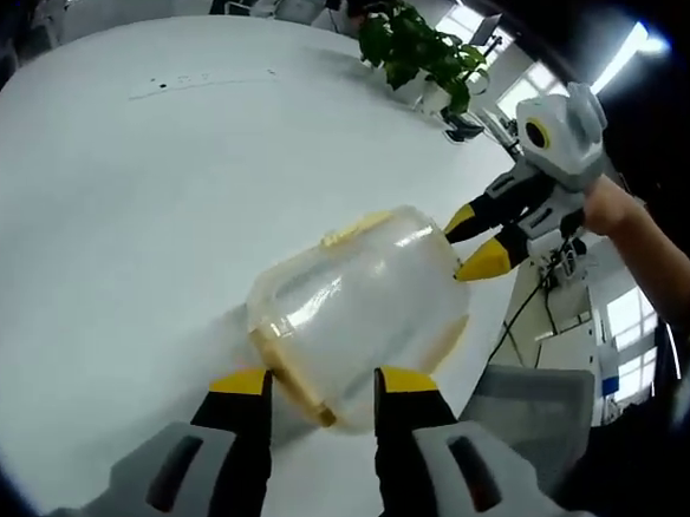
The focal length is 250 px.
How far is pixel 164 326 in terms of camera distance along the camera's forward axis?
0.140 meters

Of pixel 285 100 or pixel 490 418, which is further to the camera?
pixel 285 100

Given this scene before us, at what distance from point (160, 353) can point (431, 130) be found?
2.323ft

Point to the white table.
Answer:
(117,204)

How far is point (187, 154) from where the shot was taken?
0.676 ft

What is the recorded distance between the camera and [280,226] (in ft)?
0.744

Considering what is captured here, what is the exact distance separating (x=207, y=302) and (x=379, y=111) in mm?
498

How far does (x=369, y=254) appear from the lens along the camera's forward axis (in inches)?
6.21

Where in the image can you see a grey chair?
(531, 405)

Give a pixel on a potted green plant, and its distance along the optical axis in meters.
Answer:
(418, 51), 0.405 meters

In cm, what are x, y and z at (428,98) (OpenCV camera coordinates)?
(22.5, -41.9, 53.8)

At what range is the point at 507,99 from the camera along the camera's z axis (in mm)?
3586

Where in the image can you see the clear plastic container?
[365,311]

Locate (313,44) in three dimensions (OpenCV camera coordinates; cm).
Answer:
(-8.9, -66.6, 56.3)

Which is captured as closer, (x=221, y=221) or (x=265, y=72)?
(x=221, y=221)

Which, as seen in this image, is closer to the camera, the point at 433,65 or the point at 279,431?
the point at 279,431

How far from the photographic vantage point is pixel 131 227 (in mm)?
151

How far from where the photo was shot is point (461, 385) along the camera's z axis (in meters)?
0.253

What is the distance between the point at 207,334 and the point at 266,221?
115mm

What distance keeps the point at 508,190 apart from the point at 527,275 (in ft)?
10.742

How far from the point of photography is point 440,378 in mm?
242
